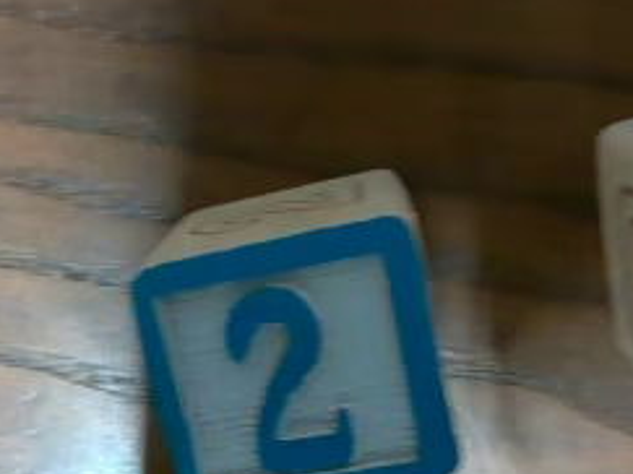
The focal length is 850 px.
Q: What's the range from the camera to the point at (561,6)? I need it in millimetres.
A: Roughly 106 mm.
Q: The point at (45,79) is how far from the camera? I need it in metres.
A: I'd say 0.11 m.
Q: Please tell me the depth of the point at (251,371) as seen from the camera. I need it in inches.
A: That's 3 in.
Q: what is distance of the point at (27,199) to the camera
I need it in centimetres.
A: Estimated at 11 cm.
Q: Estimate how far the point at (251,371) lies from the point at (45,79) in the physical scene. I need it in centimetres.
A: Estimated: 5 cm.
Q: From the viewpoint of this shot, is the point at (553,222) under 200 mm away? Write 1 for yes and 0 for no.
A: 1
